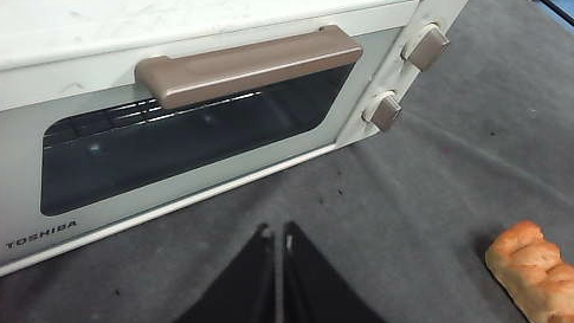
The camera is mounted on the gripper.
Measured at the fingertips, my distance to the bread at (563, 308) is 40.6 cm.
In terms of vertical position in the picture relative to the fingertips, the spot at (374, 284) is further down.
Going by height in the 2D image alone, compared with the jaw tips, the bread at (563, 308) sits lower.
